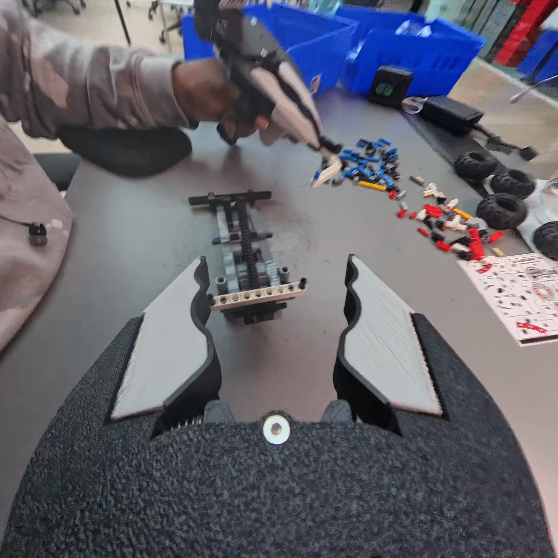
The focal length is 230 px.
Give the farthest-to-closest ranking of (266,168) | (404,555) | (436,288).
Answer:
1. (266,168)
2. (436,288)
3. (404,555)

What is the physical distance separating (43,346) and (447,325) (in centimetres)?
36.3

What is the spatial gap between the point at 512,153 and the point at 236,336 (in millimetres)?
626

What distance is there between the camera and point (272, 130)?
280mm

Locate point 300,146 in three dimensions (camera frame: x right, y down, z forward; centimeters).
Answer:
(3.6, -22.5, 39.8)

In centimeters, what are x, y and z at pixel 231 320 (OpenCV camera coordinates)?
(-4.4, 3.9, 21.7)

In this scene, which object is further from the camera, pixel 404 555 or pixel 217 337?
pixel 217 337

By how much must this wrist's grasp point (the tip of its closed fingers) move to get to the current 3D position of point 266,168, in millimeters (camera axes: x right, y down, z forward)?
(-20, -152, 201)

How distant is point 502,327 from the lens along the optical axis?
0.24 metres

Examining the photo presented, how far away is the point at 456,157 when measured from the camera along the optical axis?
1.397 feet

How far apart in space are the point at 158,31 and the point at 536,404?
14.241 feet

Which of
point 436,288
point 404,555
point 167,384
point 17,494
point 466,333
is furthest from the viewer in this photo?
point 436,288

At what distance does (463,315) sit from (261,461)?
276mm

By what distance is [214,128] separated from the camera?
0.41 m

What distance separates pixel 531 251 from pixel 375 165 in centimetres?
24.3

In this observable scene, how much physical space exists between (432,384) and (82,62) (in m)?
0.46

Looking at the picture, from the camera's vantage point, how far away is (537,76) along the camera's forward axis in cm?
312.7

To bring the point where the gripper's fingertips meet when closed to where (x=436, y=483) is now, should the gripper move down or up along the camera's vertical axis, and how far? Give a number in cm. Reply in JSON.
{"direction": "down", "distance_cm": 5.3}

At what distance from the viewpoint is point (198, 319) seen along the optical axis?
0.09 metres

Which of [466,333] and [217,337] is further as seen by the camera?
[466,333]

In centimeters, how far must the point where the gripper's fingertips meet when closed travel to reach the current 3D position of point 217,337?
10.2

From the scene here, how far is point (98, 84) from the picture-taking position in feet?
0.94

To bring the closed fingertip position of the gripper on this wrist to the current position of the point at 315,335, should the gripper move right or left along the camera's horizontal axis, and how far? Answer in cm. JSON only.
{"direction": "right", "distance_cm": 3.4}

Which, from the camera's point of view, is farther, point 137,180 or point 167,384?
point 137,180

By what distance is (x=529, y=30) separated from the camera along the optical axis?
3169 mm

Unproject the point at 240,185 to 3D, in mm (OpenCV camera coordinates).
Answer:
(-54, -130, 326)

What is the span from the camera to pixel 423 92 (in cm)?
57.6
